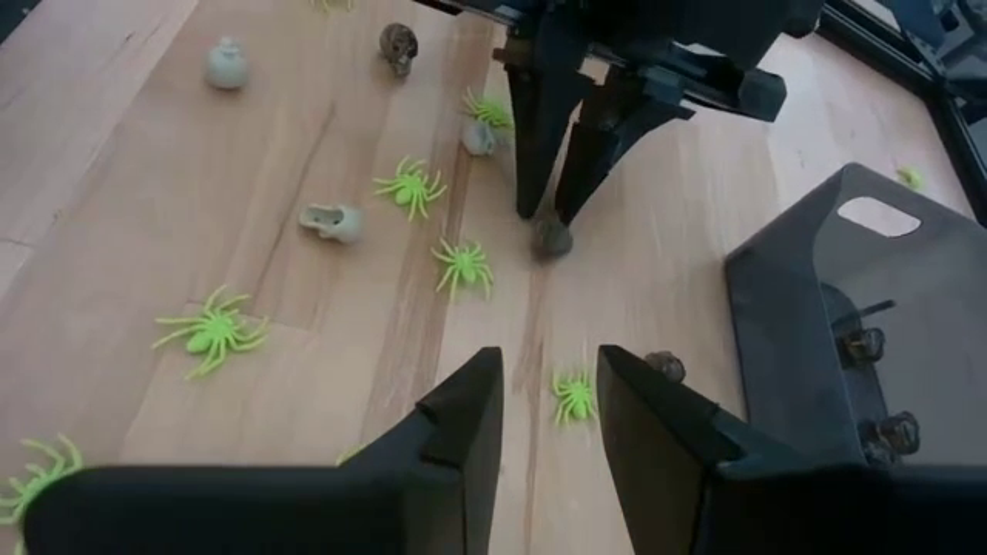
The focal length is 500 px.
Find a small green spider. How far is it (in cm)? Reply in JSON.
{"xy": [571, 387], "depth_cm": 22.5}
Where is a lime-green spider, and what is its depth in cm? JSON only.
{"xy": [213, 329], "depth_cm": 17.3}
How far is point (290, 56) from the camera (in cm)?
23.7
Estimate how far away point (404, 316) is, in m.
0.207
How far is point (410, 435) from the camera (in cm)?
6.7
